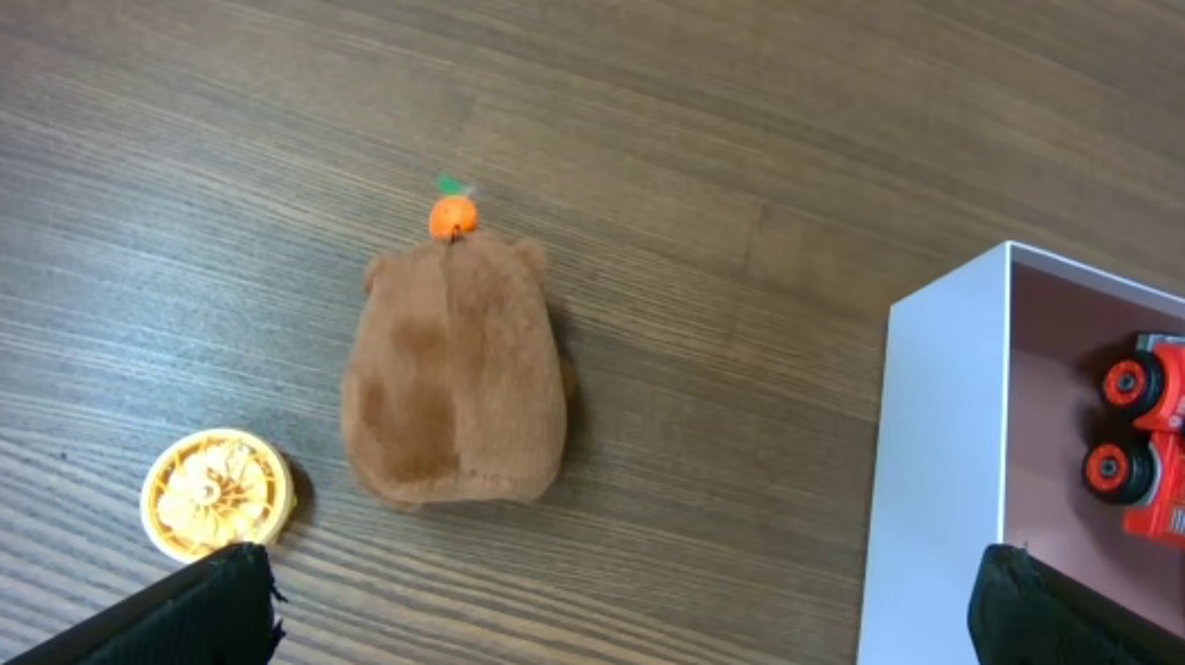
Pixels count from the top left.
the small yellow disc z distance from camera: 0.274 m
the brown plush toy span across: 0.075 m
